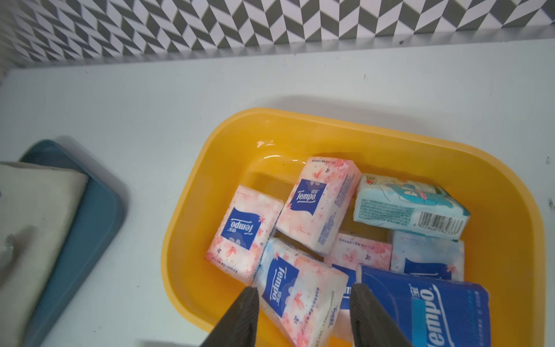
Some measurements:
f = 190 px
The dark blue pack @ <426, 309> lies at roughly 11 centimetres from the camera.
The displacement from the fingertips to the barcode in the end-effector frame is 10 centimetres to the right, 0 centimetres up and 5 centimetres forward.
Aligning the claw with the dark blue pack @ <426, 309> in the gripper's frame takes 8 centimetres to the right and 3 centimetres down.
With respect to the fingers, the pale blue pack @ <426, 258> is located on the right.
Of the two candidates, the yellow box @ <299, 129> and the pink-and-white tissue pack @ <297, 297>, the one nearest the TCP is the pink-and-white tissue pack.
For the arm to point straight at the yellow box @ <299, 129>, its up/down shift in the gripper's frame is 5 centimetres up.
